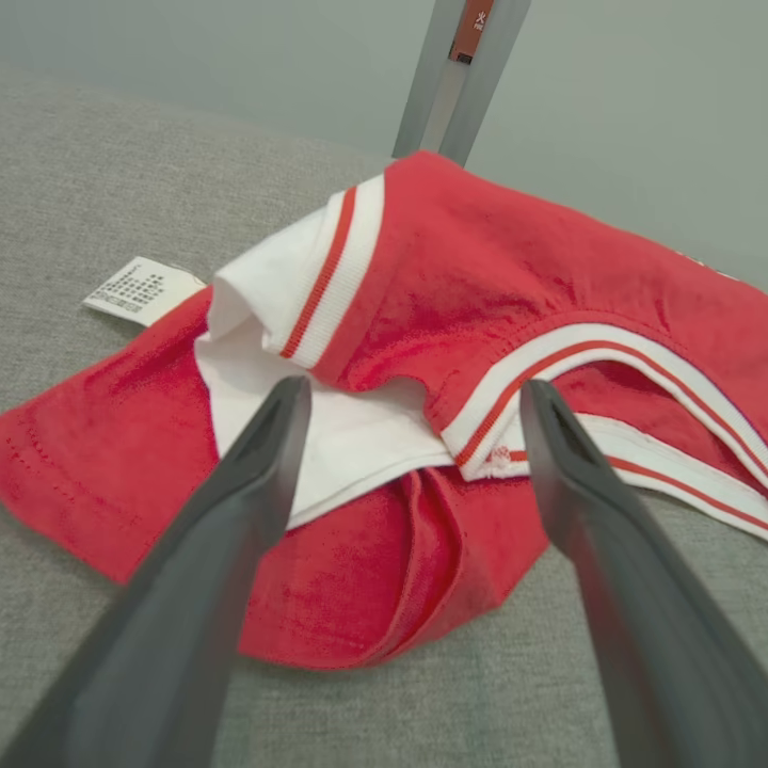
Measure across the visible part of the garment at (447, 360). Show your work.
Actual size ≈ 13.9 cm
Edges: (406, 158), (497, 606)
Size in pixels = √((497 − 406)² + (606 − 158)²) = 457 px
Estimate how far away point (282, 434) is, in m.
0.088
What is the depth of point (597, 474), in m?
0.080
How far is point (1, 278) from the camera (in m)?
0.169
